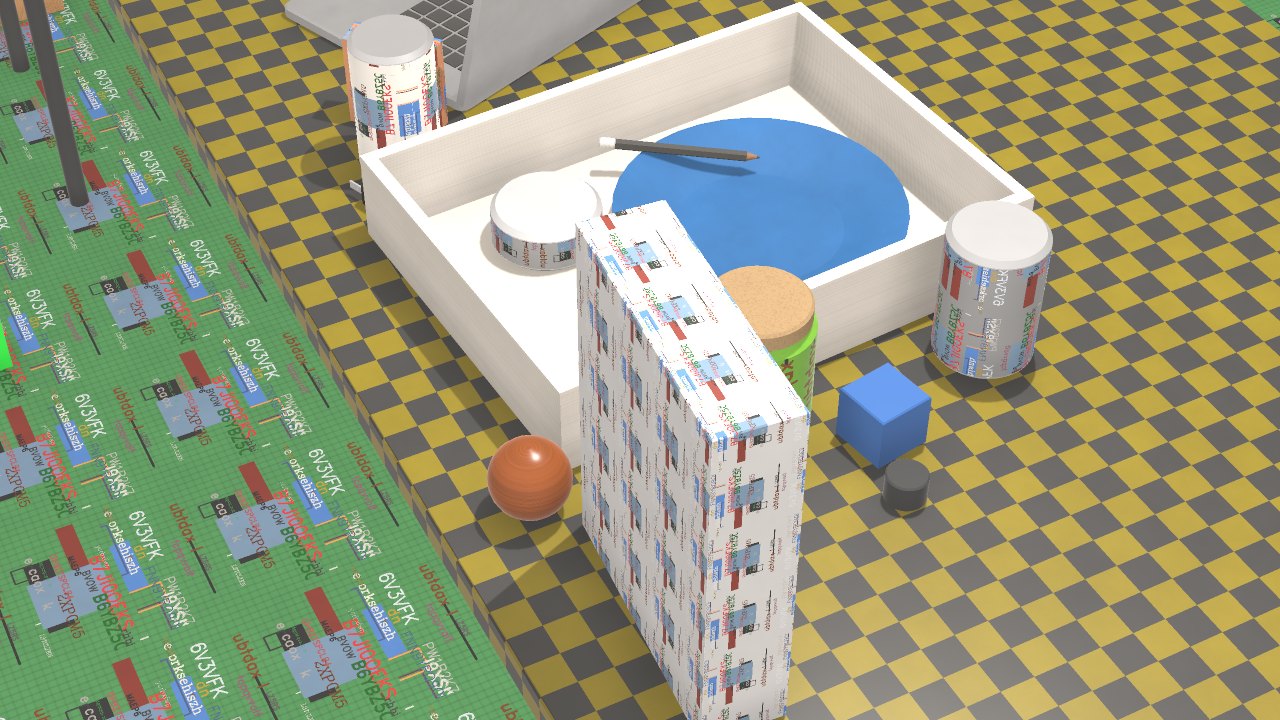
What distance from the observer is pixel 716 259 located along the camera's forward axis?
157.1 centimetres

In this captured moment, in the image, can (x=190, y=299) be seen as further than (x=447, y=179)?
Yes

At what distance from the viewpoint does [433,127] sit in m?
1.626

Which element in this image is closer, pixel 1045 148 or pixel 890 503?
pixel 890 503

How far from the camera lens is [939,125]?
5.190 feet

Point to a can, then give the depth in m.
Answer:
[990,289], 1.424 m

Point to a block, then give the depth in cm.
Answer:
(883, 415), 139.5 cm

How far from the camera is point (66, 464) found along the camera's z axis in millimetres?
2699

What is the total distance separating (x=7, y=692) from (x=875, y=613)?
1434 millimetres

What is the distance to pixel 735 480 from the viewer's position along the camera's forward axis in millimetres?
1102

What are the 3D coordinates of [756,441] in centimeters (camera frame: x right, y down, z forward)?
(6.1, 4.3, 108.8)

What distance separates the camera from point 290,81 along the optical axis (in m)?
1.751

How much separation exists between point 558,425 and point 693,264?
0.248 m

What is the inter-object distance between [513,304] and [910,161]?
33.9 cm

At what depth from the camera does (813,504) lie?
139.5 cm

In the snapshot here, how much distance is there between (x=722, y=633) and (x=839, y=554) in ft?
0.648

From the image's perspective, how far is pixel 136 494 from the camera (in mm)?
2660

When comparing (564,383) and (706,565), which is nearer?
(706,565)

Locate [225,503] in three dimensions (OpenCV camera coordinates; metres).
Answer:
(-0.528, 0.183, 2.649)
